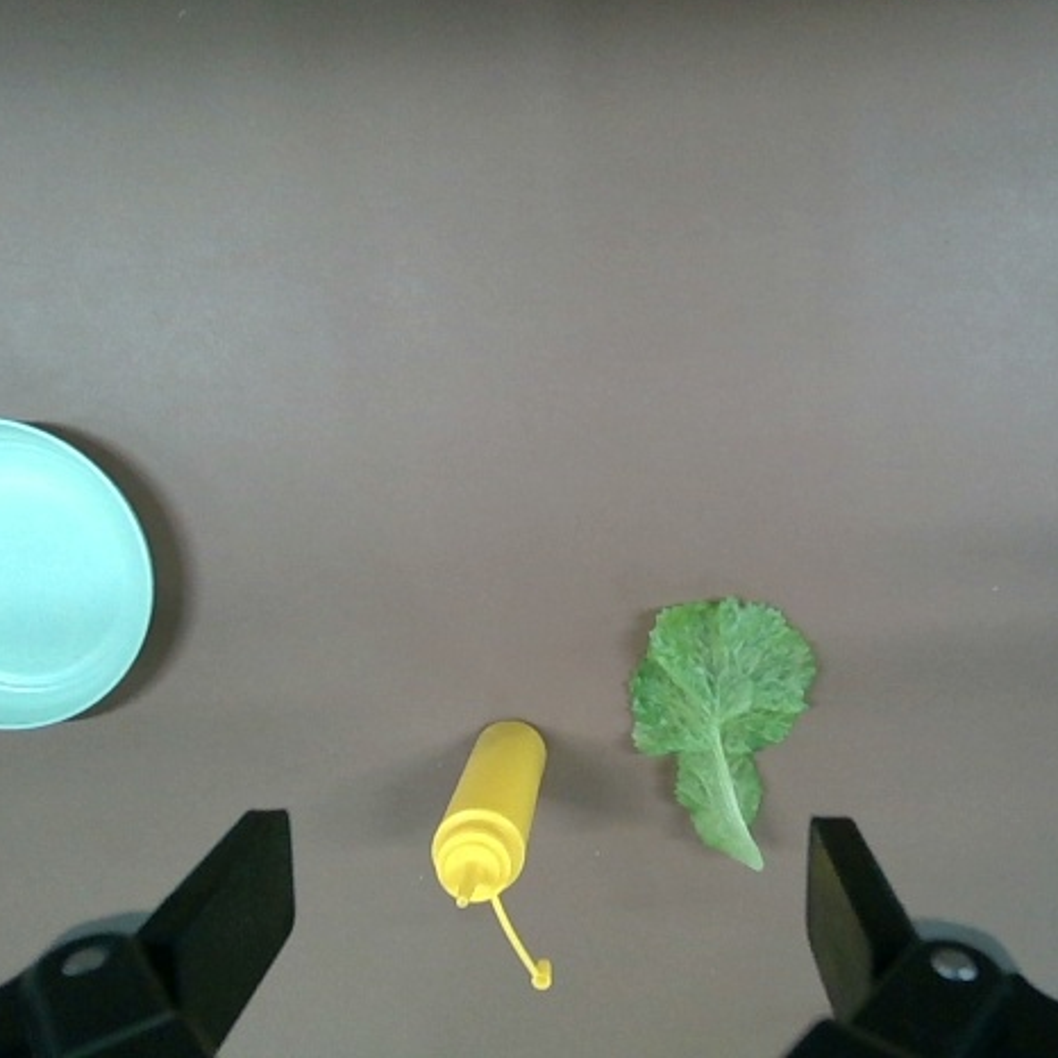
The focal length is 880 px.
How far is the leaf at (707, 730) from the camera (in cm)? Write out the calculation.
Real size ≈ 13.7 cm
Edge pixels: (687, 807), (743, 603)
Size in the image = √((743 - 687)² + (807 - 603)²) = 212 px
Distance from the camera = focal length × real size / size in the image = 880 × 13.7 / 212 = 56.9 cm
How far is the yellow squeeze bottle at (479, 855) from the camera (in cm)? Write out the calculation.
Real size ≈ 4.5 cm
Edge pixels: (434, 857), (525, 854)
Size in the image = √((525 - 434)² + (857 - 854)²) = 91 px
Distance from the camera = focal length × real size / size in the image = 880 × 4.5 / 91 = 43.5 cm
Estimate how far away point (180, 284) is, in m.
0.540
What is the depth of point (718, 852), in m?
0.588
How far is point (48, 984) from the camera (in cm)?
10.1
